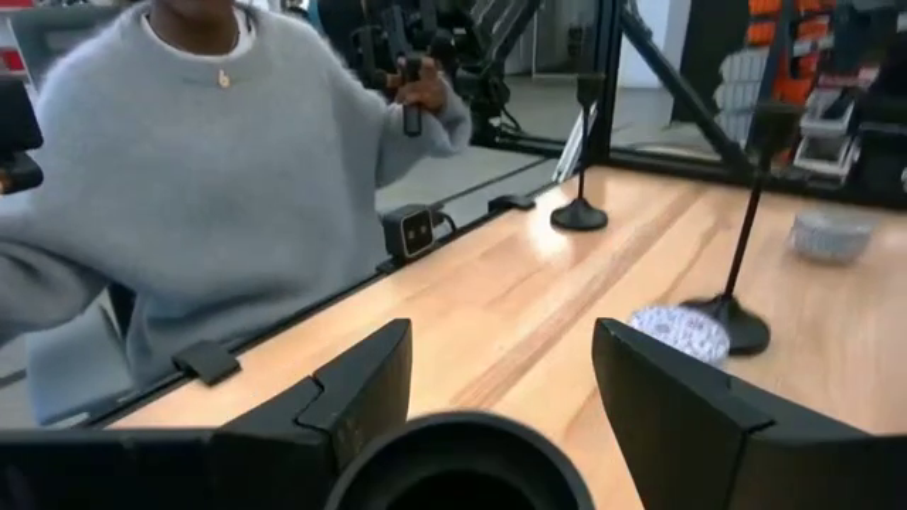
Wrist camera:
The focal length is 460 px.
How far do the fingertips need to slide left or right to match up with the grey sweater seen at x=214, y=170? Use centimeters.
left: 24.5
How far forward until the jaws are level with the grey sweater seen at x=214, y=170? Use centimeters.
34.6
